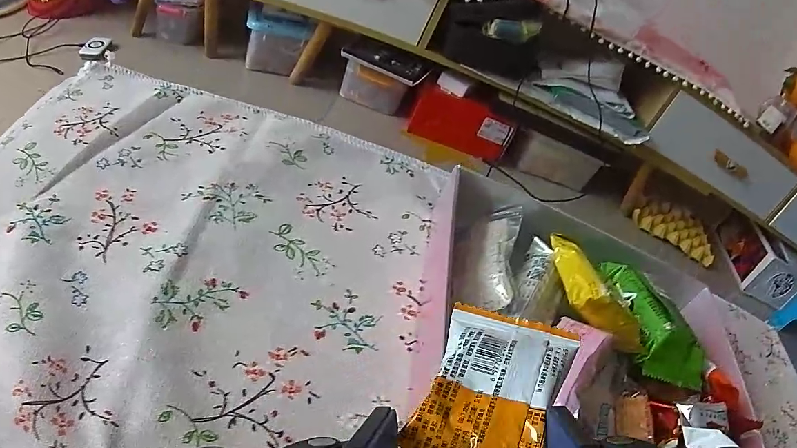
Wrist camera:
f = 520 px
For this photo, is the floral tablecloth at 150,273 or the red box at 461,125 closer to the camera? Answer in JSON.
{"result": "floral tablecloth"}

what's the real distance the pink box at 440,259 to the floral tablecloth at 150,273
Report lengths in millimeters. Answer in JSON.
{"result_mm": 163}

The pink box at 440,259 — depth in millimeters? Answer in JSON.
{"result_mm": 292}

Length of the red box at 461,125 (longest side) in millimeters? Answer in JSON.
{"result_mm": 229}

